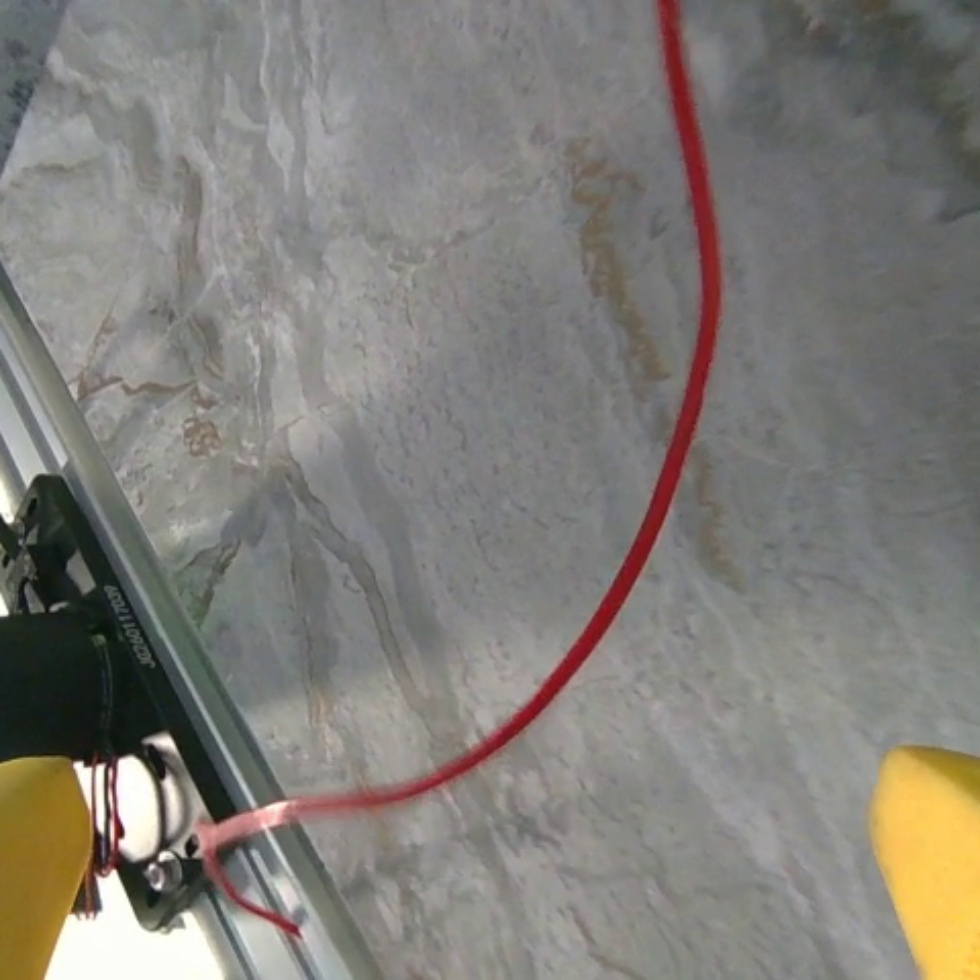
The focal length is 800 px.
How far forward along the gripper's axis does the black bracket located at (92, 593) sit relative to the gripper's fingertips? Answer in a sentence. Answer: The forward offset of the black bracket located at (92, 593) from the gripper's fingertips along the gripper's axis is 21.9cm.
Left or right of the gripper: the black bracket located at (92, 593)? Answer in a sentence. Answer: The black bracket located at (92, 593) is positioned to the gripper's left.
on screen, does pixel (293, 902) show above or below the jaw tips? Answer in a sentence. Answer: In the frame, pixel (293, 902) is below the jaw tips.
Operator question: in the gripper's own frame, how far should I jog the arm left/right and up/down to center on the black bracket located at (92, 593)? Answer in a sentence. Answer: To center the black bracket located at (92, 593) on the tool axis, the gripper moves 16.2cm left and 11.2cm down.
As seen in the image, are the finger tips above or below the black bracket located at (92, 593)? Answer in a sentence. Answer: The finger tips appear below the black bracket located at (92, 593) in the image.
